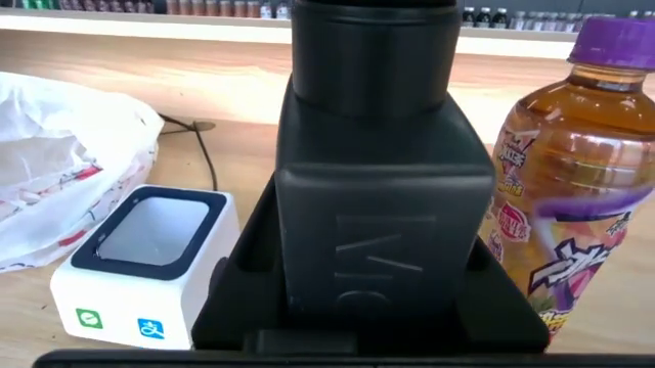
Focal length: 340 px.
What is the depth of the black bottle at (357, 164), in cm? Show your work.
Real size ≈ 3.7 cm
Edges: (276, 164), (491, 164)
Size in the image = 491 - 276 = 215 px
Depth = focal length * real size / size in the image = 340 * 3.7 / 215 = 5.9 cm
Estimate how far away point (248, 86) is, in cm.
59.8
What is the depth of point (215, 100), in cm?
62.3
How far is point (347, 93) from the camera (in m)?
0.062
